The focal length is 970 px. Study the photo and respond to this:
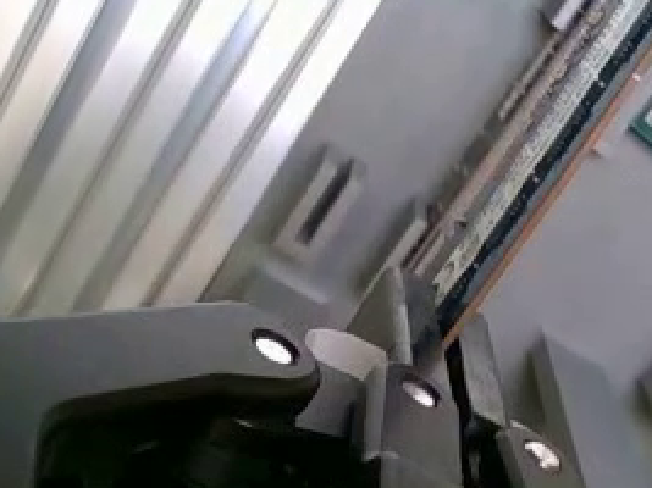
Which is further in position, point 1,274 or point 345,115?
point 1,274

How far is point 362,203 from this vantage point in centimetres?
35.1

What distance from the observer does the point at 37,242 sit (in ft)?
1.215

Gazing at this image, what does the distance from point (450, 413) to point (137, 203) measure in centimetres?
26.1

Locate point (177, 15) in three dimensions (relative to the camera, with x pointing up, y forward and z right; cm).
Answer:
(7.5, 33.6, -4.9)

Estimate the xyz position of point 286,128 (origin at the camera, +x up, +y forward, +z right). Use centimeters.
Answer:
(4.0, 34.6, -1.3)

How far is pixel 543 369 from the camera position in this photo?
35.0cm

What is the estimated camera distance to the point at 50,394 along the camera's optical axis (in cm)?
8.2

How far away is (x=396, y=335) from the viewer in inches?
5.31

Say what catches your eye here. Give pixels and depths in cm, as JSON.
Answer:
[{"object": "ram", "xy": [565, 89], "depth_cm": 14.3}, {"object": "grey holder plate", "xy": [411, 18], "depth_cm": 32.7}]

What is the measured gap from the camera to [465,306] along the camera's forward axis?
14.0cm

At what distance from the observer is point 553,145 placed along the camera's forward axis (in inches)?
5.41

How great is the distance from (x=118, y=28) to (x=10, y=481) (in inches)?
11.28

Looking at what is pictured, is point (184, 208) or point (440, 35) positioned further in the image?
point (184, 208)

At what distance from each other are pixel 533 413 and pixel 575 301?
5.1 cm

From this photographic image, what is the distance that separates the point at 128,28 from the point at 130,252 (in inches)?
3.22

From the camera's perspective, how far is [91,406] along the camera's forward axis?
0.084 m

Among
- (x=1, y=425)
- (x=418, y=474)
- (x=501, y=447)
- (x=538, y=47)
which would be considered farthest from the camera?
(x=538, y=47)
